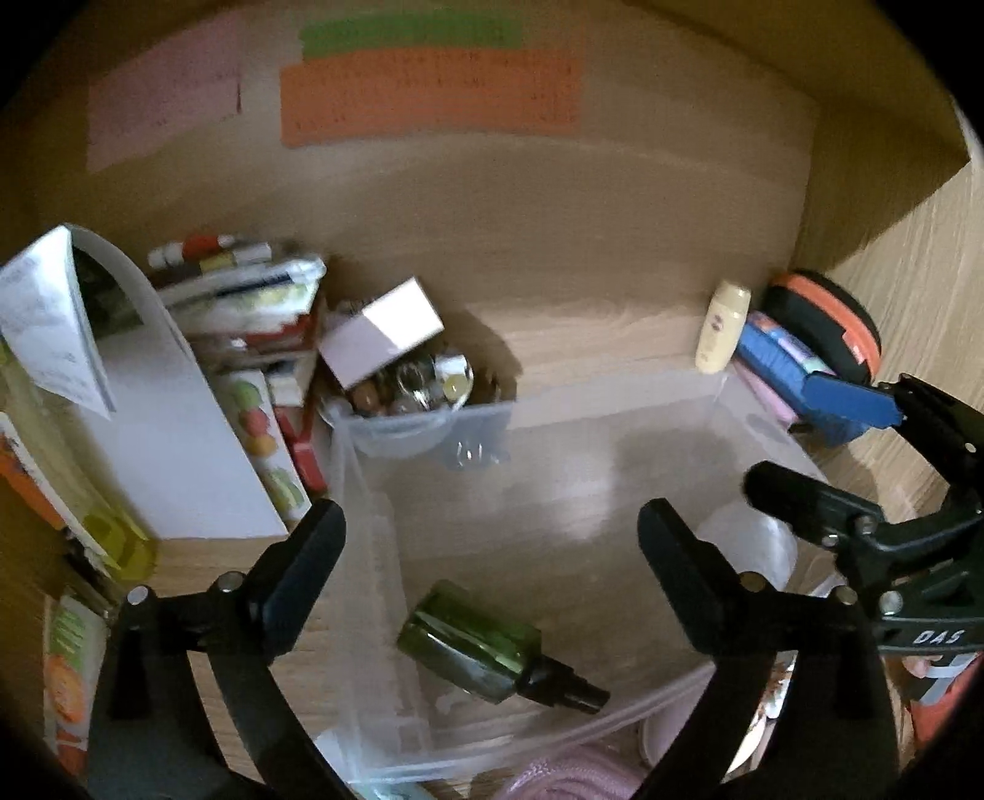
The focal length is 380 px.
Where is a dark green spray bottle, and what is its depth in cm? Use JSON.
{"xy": [474, 640], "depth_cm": 12.9}
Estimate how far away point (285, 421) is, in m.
0.185
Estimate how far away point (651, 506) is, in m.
0.102
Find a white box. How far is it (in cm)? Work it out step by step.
Pixel: (382, 333)
Opposite edges: (362, 307), (395, 359)
Size in pixels = sqrt((395 - 362)**2 + (359 - 307)**2) = 62 px
True size ~ 3.6 cm
Distance = focal length * true size / size in pixels = 380 * 3.6 / 62 = 22.1 cm
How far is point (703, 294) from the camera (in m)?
0.343
